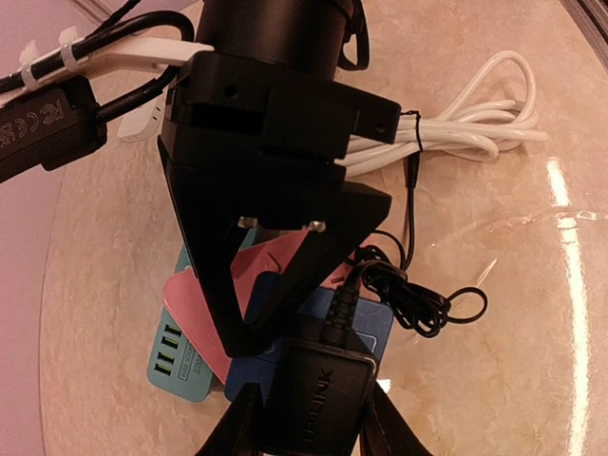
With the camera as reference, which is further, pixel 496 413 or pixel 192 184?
pixel 496 413

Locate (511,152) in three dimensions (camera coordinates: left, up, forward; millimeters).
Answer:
(-143, 53, 199)

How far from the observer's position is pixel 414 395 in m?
0.184

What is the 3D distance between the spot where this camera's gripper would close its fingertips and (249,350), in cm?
3.5

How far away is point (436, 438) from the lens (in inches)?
6.66

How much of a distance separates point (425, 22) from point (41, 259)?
0.580 m

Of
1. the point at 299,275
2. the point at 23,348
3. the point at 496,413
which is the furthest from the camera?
the point at 23,348

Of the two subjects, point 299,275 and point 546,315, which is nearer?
point 299,275

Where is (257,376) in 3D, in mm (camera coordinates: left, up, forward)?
(19, -59, 124)

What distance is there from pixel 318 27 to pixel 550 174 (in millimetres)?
188

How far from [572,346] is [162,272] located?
1.082 feet

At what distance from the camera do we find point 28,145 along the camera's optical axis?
78 mm

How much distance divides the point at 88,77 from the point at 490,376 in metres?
0.245

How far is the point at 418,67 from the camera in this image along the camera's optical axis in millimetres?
247

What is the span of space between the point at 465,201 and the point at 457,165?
27 mm

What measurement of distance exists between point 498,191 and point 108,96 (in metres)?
0.555

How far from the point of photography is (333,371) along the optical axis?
8.1 cm

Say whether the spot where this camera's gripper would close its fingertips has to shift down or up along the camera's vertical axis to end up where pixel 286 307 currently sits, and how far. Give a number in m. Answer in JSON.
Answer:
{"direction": "up", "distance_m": 0.023}

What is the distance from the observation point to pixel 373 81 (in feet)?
0.850

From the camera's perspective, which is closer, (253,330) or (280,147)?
(280,147)

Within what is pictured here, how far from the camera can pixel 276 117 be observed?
8.0 cm

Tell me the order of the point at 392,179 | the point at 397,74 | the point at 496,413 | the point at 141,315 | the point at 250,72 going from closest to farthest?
the point at 250,72, the point at 496,413, the point at 392,179, the point at 397,74, the point at 141,315

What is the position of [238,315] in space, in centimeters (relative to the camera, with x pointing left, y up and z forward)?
(2.3, -3.0, 11.1)

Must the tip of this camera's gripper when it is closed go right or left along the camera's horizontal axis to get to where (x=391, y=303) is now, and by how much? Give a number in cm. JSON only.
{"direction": "right", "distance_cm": 3.6}

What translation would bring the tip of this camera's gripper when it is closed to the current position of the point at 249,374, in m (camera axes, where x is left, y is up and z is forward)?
(0.024, -0.008, 0.031)

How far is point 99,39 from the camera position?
0.071 metres

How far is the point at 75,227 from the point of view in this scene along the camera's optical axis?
0.385m
